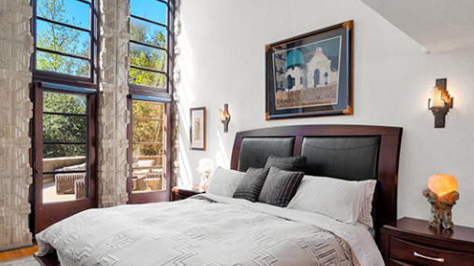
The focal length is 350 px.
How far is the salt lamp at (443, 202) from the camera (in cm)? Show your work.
Edges: (441, 173), (441, 231)
Actual size ≈ 40.9 cm
Size in the image = 231 - 173 = 58 px
Depth = focal length * actual size / size in the image = 350 * 40.9 / 58 = 246.8 cm
